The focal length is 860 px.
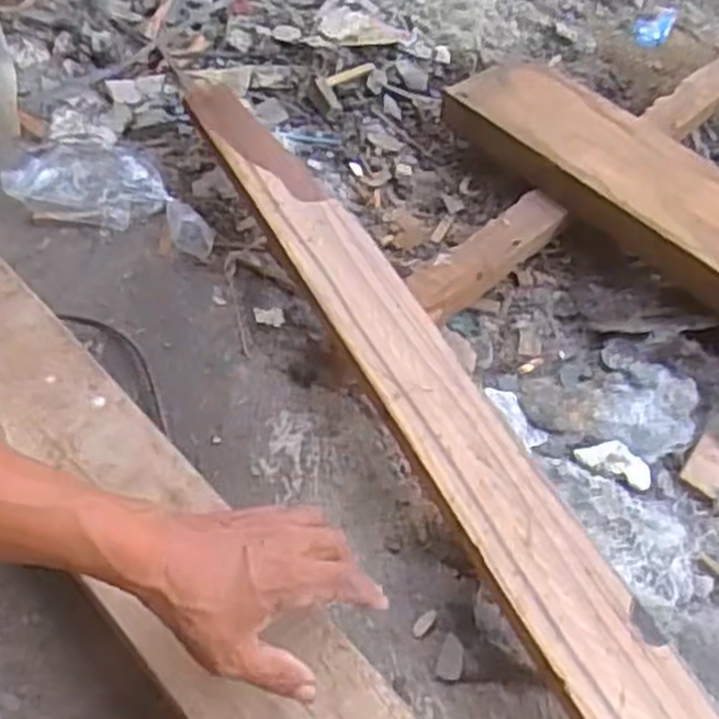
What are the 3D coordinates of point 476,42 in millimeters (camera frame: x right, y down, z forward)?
(160, -433, 1168)

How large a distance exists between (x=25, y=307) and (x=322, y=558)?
0.365m

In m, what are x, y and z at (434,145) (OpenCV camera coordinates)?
(0.093, -0.266, 1.065)

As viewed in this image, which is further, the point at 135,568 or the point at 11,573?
the point at 11,573

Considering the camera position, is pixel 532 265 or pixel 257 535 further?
pixel 532 265

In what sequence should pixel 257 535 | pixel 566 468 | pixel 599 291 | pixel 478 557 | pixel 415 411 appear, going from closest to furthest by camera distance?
1. pixel 257 535
2. pixel 478 557
3. pixel 415 411
4. pixel 566 468
5. pixel 599 291

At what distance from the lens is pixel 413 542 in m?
0.706

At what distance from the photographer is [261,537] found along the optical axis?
1.729ft

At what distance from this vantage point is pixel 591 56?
3.985ft

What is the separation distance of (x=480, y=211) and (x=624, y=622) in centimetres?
53.9

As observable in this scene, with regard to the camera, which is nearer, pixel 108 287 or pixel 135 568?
pixel 135 568

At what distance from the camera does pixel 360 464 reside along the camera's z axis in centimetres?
75.5

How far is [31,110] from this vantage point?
101.9cm

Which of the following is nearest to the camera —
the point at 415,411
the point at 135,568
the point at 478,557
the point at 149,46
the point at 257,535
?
the point at 135,568

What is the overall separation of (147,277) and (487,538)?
0.450 metres

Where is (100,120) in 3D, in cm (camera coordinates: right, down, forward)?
(-31.1, -28.7, 102.4)

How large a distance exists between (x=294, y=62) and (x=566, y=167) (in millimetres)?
392

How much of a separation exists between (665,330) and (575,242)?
0.551 feet

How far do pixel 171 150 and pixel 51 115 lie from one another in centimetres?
15.2

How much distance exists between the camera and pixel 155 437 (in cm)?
66.9

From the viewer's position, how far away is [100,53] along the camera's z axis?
1.076 meters

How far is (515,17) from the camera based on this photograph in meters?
1.220

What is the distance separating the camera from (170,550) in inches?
19.46
